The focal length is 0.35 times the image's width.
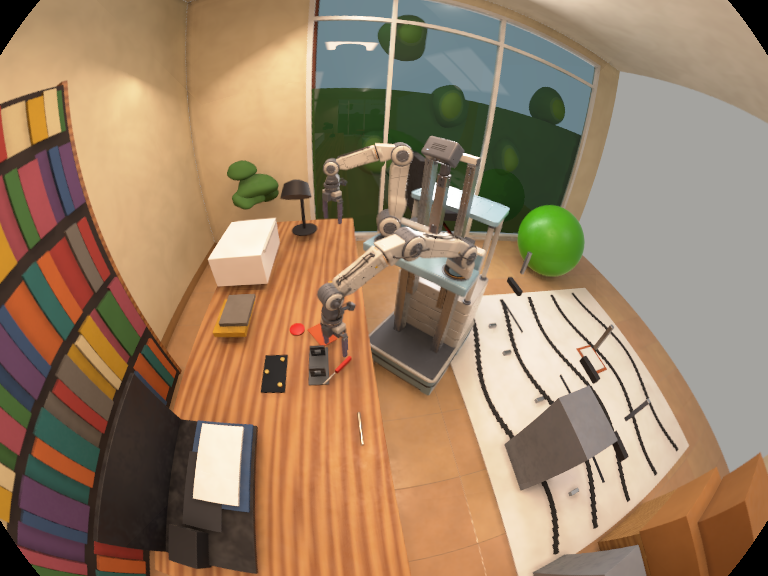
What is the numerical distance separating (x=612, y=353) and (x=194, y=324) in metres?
3.995

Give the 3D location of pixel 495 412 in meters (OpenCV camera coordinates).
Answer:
(0.749, 0.836, 1.579)

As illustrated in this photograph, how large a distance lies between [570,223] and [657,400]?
2098 mm

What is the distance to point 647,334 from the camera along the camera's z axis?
2.188 meters

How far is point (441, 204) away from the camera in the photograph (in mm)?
1124

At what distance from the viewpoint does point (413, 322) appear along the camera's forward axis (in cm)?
188.1

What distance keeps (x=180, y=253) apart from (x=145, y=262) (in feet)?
1.876

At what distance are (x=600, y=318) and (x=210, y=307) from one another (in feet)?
11.648

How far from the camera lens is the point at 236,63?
166.5 cm

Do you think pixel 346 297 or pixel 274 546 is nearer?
pixel 274 546

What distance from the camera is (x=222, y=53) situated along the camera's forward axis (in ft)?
5.082

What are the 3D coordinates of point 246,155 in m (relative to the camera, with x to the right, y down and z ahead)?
(-1.421, -1.369, 2.315)

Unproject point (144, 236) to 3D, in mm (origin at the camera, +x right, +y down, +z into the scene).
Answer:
(-1872, -402, 1502)

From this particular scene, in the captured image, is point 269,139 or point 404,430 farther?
point 269,139

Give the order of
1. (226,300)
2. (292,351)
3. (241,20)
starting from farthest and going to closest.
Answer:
(241,20)
(226,300)
(292,351)

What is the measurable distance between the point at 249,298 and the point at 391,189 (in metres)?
0.812

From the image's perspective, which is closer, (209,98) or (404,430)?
(404,430)

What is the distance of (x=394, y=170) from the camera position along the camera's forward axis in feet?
3.415

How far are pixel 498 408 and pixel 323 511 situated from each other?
140.7cm

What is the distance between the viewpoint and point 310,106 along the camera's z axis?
2127 millimetres

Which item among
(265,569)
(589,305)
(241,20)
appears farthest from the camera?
(589,305)

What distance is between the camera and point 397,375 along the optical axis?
5.820ft

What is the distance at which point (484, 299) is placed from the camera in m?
2.490
